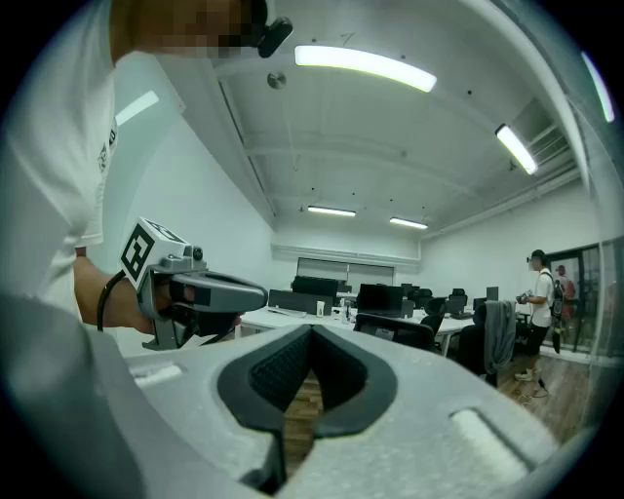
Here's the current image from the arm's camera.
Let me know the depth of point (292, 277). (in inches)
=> 204.0 in
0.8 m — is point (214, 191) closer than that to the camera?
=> Nope
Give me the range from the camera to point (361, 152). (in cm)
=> 246.8 cm
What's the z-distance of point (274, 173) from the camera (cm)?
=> 352.3 cm
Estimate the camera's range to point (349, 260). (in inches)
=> 200.9 in
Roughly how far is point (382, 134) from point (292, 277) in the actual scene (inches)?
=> 188.1 in
